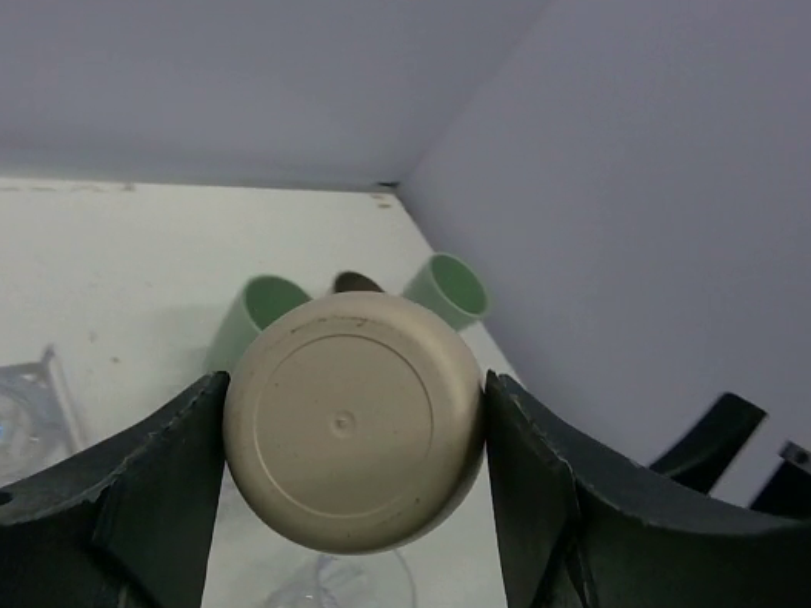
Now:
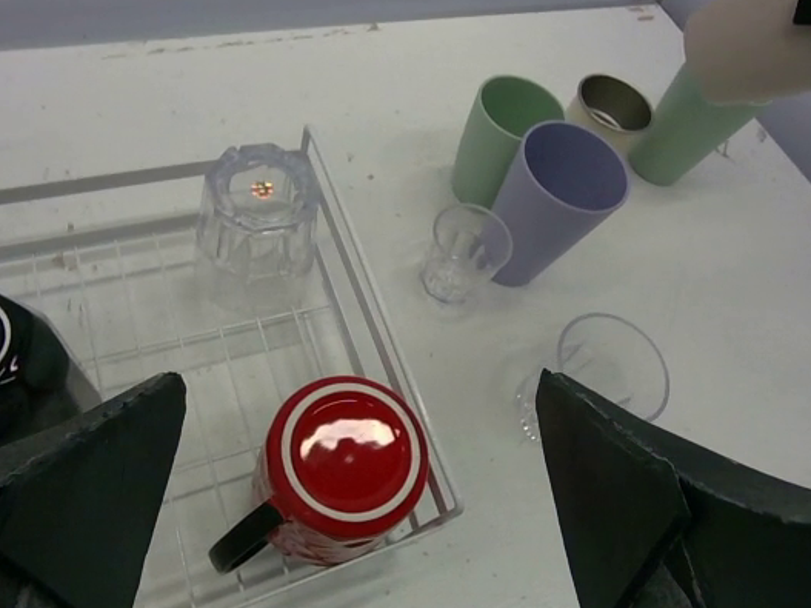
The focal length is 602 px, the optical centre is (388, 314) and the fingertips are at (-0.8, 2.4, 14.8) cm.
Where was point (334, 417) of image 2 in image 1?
out of view
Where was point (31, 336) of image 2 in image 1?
out of view
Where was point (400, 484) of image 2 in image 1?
out of view
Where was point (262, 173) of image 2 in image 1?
out of view
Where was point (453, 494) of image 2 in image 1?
out of view
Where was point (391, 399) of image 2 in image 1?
out of view
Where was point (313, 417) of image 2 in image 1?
out of view
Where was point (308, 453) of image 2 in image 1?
out of view
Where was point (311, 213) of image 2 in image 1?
[45, 449]
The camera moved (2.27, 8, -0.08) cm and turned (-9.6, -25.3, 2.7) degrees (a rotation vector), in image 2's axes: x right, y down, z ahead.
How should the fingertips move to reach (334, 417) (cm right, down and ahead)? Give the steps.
Match in image 1: out of view, so can't triangulate
Estimated depth ≈ 29.9 cm
Right of the camera = (x − centre x) × depth ÷ focal length = (334 − 388) × 29.9 ÷ 602 = -2.7 cm
Down from the camera = (y − centre y) × depth ÷ focal length = (417 − 314) × 29.9 ÷ 602 = 5.1 cm
From the fingertips = (right, down, depth) − fingertips = (-2.7, 5.1, 29.9) − (-0.8, 2.4, 14.8) = (-1.9, 2.7, 15.1) cm
Between the fingers? no
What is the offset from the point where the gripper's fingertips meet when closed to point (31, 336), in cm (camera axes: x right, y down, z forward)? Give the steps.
Match in image 1: out of view, so can't triangulate
Estimated depth ≈ 26.1 cm
Right of the camera ≈ -15.7 cm
Down from the camera ≈ 1.0 cm
From the fingertips = (right, down, depth) − fingertips = (-15.7, 1.0, 26.1) − (-0.8, 2.4, 14.8) = (-14.9, -1.4, 11.3) cm
Between the fingers? no
